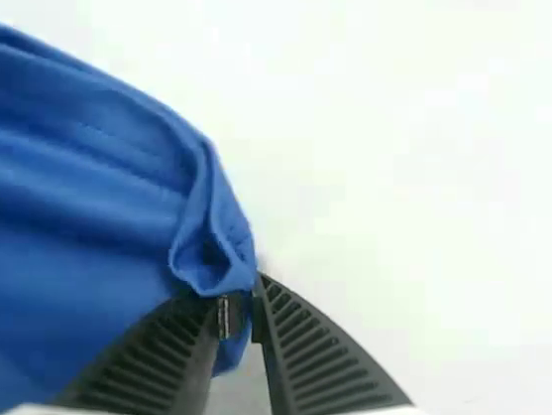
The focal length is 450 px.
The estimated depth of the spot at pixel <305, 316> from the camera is 10.9 cm.
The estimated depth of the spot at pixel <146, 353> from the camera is 9.2 cm.
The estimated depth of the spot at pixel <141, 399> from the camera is 8.2 cm.
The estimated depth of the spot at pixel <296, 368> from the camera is 9.2 cm.
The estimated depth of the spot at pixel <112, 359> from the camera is 8.9 cm.
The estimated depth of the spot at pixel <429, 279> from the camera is 22.4 cm.
